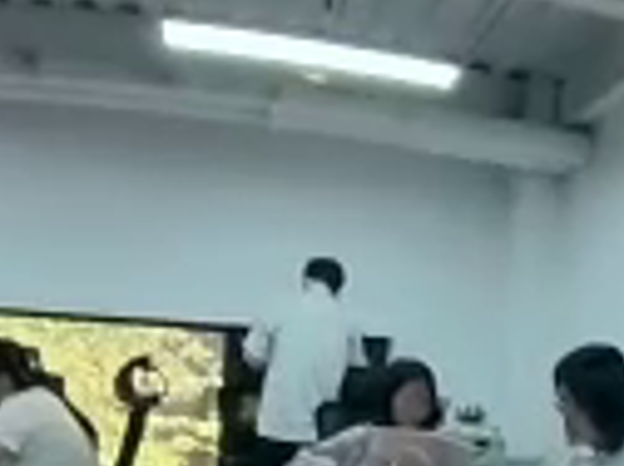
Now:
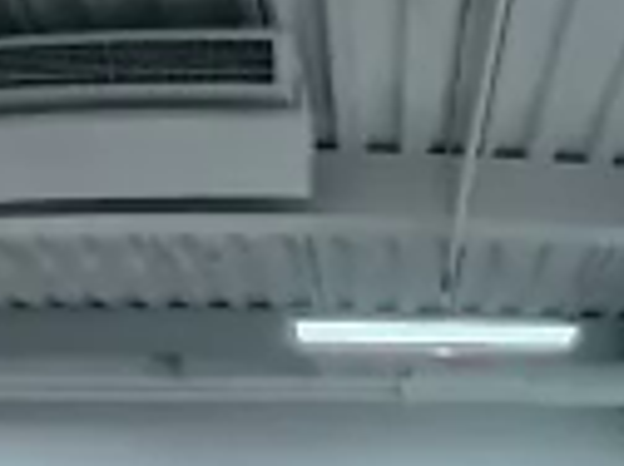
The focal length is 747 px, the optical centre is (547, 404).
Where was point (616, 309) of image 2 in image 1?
[506, 66]
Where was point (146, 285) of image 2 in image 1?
out of view
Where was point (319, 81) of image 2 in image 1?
out of view
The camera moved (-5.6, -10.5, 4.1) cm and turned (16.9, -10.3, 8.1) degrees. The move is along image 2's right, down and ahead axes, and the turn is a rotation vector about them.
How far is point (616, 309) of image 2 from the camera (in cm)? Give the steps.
Match in image 1: (506, 66)
Lens distortion: too large to triangulate
Depth by eye ≈ 431.8 cm
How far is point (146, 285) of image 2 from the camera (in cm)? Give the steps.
Match in image 1: out of view, so can't triangulate
Depth by eye ≈ 365.6 cm
